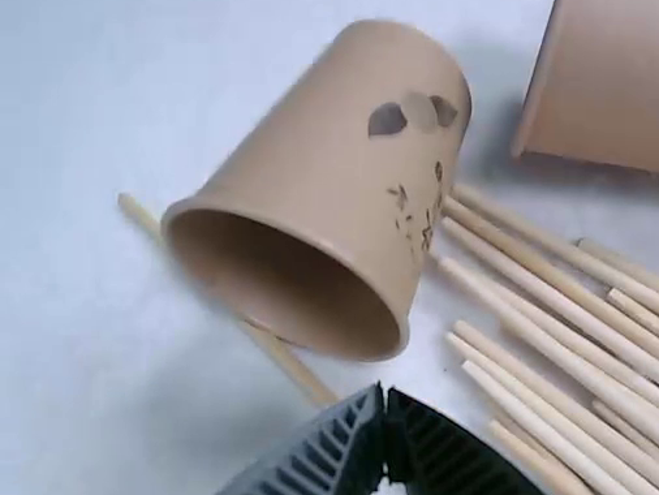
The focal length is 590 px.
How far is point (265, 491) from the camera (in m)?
0.098
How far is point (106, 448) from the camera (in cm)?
18.0
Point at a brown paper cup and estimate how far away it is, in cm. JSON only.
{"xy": [305, 233], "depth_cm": 12.4}
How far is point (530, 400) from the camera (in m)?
0.164
